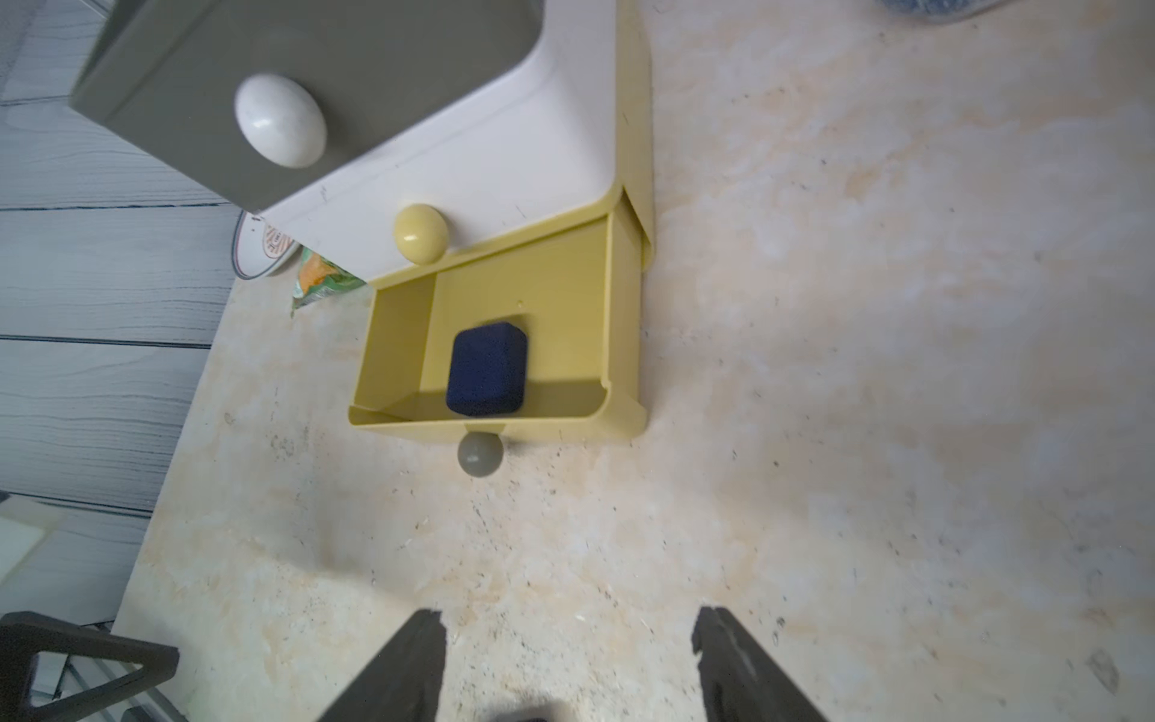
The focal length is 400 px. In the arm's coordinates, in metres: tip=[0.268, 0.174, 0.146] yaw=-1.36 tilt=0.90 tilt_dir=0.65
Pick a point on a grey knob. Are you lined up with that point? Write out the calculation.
Grey knob: at (479, 449)
Where the gripper would land, going straight down: (697, 570)
Offset right in the picture ~ -0.116 m
Offset up in the picture ~ 0.061 m
Picture right, in the arm's axes = (cos(yaw), sin(yaw)) = (cos(-1.36), sin(-1.36)) = (0.209, -0.978)
Picture up, in the arm's axes = (-sin(yaw), cos(yaw)) = (0.978, 0.209)
Move = offset right * picture right + offset up * picture up = -0.116 * (0.209, -0.978) + 0.061 * (0.978, 0.209) = (0.035, 0.126) m
Goal = tip + move = (0.268, 0.174) + (0.035, 0.126) = (0.303, 0.300) m
Distance to move = sqrt(0.035**2 + 0.126**2) = 0.131 m
Lined up (within 0.02 m)? 0.131 >= 0.02, so no
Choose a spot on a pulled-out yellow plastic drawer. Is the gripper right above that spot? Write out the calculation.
Pulled-out yellow plastic drawer: at (563, 284)
Where the gripper would land, going straight down: (697, 570)
Offset right in the picture ~ -0.080 m
Offset up in the picture ~ 0.177 m
Picture right, in the arm's axes = (cos(yaw), sin(yaw)) = (cos(-1.36), sin(-1.36)) = (0.209, -0.978)
Picture up, in the arm's axes = (-sin(yaw), cos(yaw)) = (0.978, 0.209)
Move = offset right * picture right + offset up * picture up = -0.080 * (0.209, -0.978) + 0.177 * (0.978, 0.209) = (0.156, 0.115) m
Goal = tip + move = (0.268, 0.174) + (0.156, 0.115) = (0.424, 0.289) m
Distance to move = sqrt(0.156**2 + 0.115**2) = 0.194 m
Lined up (within 0.02 m)? 0.194 >= 0.02, so no
